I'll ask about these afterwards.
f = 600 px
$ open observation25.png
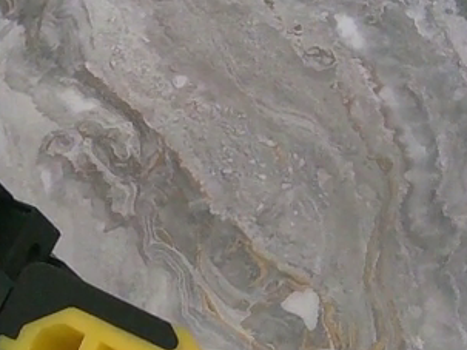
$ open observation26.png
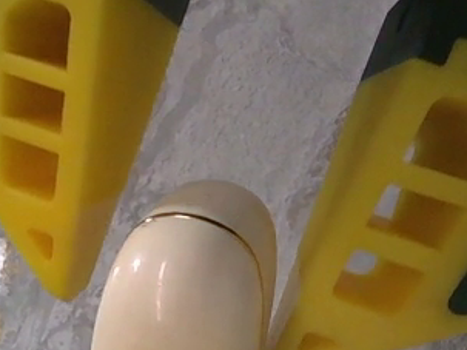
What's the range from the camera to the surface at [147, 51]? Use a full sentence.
Seen from the camera, the surface at [147, 51] lies at a depth of 108 mm.
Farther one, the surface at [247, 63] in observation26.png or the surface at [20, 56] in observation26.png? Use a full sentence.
Out of the surface at [247, 63] in observation26.png and the surface at [20, 56] in observation26.png, the one further from the camera is the surface at [247, 63] in observation26.png.
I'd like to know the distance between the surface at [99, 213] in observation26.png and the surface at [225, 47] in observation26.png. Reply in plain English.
Straight-line distance, the surface at [99, 213] in observation26.png to the surface at [225, 47] in observation26.png: 325 mm.
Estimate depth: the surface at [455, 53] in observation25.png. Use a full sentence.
Measured from the camera, the surface at [455, 53] in observation25.png is 367 mm away.
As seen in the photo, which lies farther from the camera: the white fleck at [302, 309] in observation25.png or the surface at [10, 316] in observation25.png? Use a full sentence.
When the white fleck at [302, 309] in observation25.png and the surface at [10, 316] in observation25.png are compared by camera distance, the farther is the white fleck at [302, 309] in observation25.png.
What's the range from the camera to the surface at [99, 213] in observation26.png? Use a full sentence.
Along the camera's viewing axis, the surface at [99, 213] in observation26.png is 108 mm out.
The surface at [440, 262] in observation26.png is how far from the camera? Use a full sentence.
The z-distance from the camera to the surface at [440, 262] in observation26.png is 89 mm.
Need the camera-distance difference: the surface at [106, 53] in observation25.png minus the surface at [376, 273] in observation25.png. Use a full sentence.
The surface at [106, 53] in observation25.png is farther from the camera than the surface at [376, 273] in observation25.png by 131 mm.
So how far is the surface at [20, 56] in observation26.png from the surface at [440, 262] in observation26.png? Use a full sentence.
The segment joining the surface at [20, 56] in observation26.png and the surface at [440, 262] in observation26.png has a length of 67 mm.
